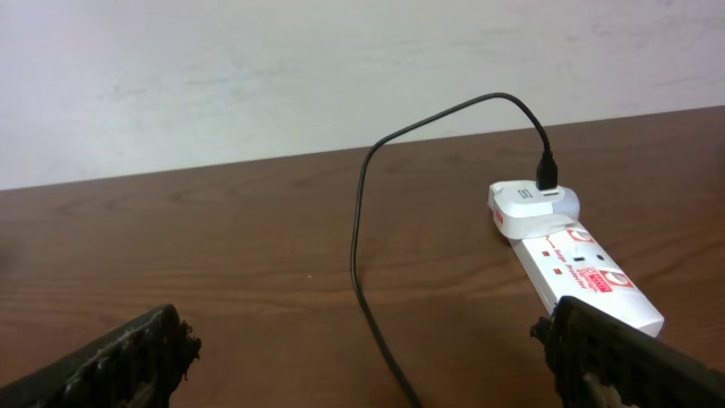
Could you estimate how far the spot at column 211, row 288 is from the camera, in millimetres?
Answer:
374 mm
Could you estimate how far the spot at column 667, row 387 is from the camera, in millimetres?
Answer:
60 mm
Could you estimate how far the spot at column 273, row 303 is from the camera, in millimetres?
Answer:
342 mm
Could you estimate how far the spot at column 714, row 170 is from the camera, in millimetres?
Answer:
412 mm
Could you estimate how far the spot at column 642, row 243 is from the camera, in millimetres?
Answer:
338 mm
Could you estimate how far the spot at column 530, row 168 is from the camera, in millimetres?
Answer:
470 mm
